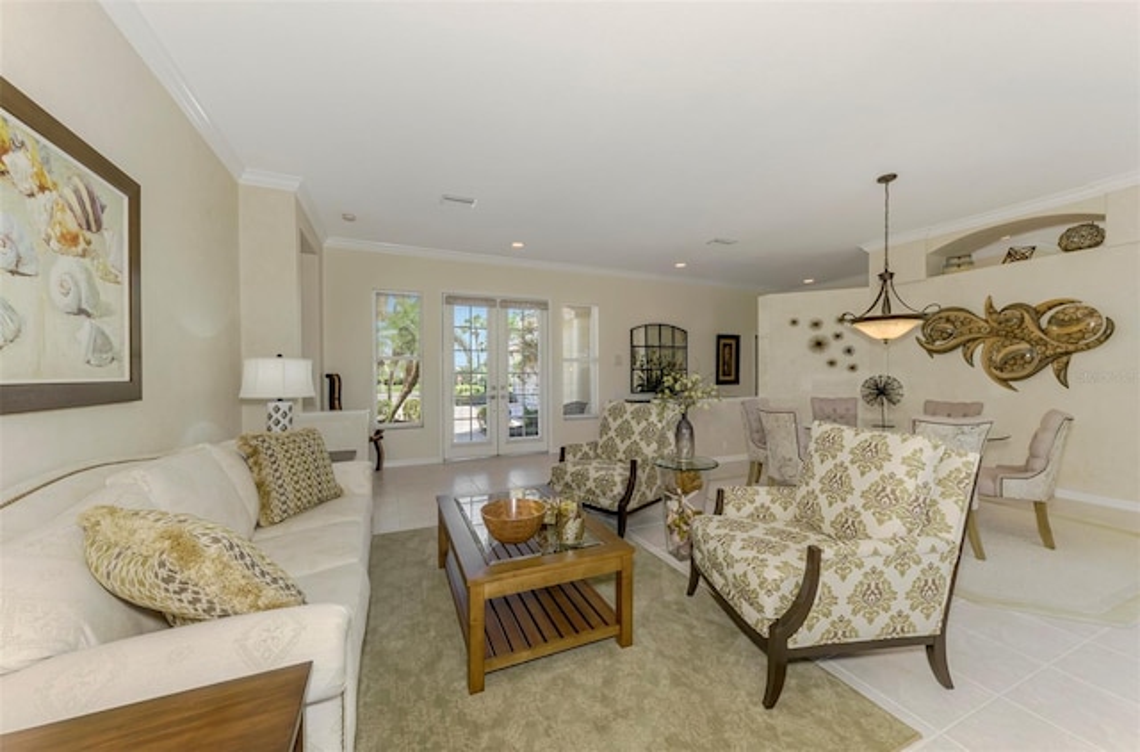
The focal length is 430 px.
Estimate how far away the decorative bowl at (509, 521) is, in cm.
203.5
